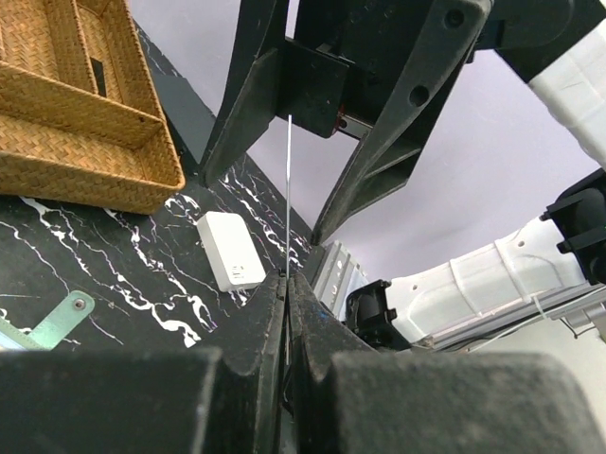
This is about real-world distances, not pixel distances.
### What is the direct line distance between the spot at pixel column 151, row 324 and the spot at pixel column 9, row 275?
5.1 inches

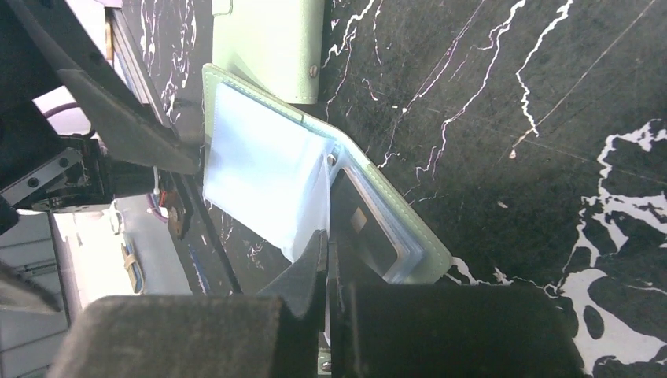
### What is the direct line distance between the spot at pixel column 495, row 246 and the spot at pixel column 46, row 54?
9.6 inches

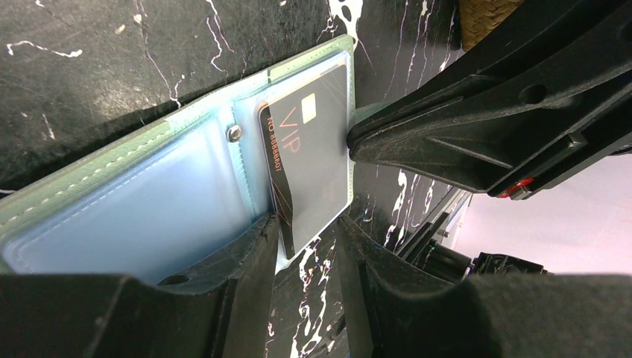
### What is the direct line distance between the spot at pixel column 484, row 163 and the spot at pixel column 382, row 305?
5.7 inches

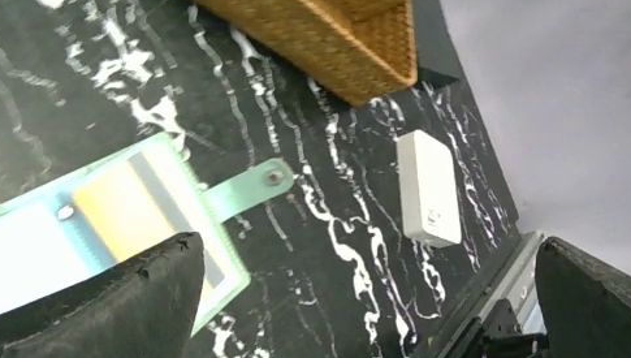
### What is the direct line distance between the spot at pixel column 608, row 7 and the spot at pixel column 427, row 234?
14.9 inches

